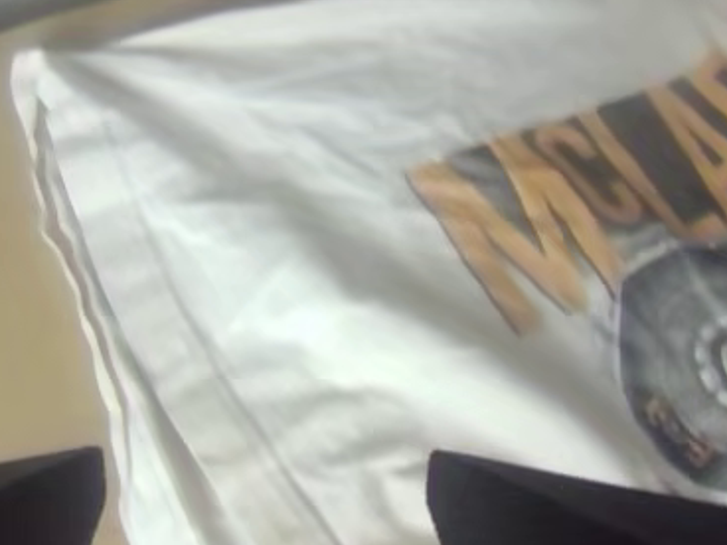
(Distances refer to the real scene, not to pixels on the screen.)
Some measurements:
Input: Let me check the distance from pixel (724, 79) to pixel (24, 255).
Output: roughly 18.1 inches
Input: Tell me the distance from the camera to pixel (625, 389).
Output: roughly 12.0 inches
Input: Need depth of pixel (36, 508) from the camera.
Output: roughly 3.1 inches
